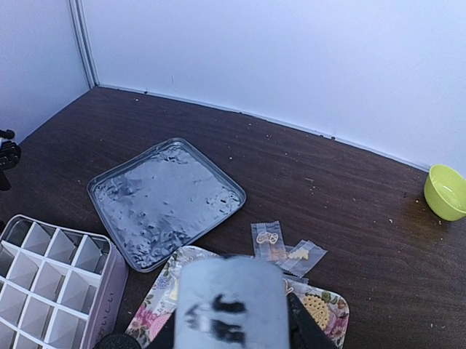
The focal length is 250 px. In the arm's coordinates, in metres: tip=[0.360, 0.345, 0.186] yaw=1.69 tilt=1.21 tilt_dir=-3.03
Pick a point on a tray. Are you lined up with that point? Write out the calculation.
Tray: at (156, 291)
Spot straight below the gripper: (240, 304)
Gap right in the image ≈ -0.089 m
Gap up in the image ≈ 0.055 m
Image right, in the arm's axes = (cos(yaw), sin(yaw)) = (cos(1.69), sin(1.69)) = (-0.119, 0.993)
Image up, in the arm's axes = (-sin(yaw), cos(yaw)) = (-0.993, -0.119)
Move = gap right × image right + gap up × image up = -0.089 × (-0.119, 0.993) + 0.055 × (-0.993, -0.119) = (-0.044, -0.095) m
Goal = tip + move = (0.360, 0.345) + (-0.044, -0.095) = (0.316, 0.250) m
Distance to move = √((-0.044)² + (-0.095)²) = 0.105 m
Lined up (within 0.02 m)? 0.105 ≥ 0.02, so no
